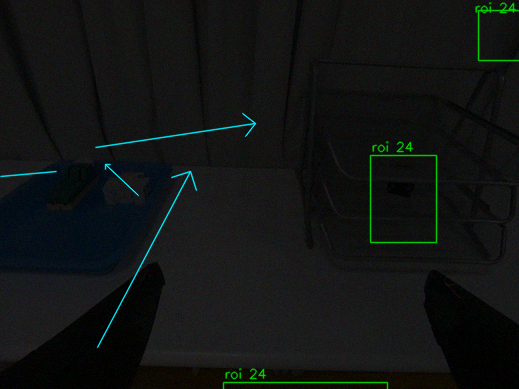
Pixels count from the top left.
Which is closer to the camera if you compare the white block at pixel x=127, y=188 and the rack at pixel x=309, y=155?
The rack is closer to the camera.
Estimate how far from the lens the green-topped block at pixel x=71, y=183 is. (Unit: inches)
Estimated at 25.0 inches.
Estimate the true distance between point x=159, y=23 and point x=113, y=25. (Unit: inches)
They're about 3.3 inches apart.
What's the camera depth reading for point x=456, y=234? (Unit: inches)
Looks like 21.9 inches.
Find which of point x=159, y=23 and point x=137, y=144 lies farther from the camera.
Point x=137, y=144 is further away.
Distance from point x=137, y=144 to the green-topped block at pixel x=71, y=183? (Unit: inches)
6.2 inches
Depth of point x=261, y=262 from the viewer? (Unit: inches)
It's about 19.1 inches away.
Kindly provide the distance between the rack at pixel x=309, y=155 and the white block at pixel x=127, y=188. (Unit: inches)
Straight line: 13.6 inches.
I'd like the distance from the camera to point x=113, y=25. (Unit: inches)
Close to 22.7 inches.
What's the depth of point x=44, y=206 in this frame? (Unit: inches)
About 23.8 inches from the camera.
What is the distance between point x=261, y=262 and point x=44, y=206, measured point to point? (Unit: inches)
Around 17.0 inches.
